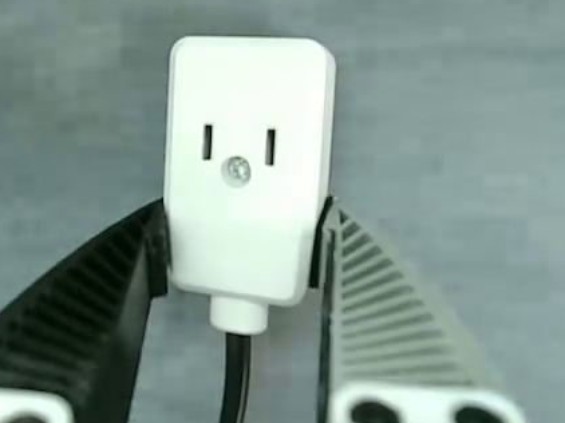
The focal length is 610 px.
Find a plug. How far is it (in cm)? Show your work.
Pixel: (249, 98)
Endpoints: (239, 332), (254, 38)
Span in pixels = sqrt((254 - 239)**2 + (332 - 38)**2) = 294 px
Real span ~ 6.0 cm
Depth = focal length * real span / span in pixels = 610 * 6.0 / 294 = 12.4 cm
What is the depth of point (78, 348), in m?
0.090
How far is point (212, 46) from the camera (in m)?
0.120
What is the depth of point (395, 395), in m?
0.077
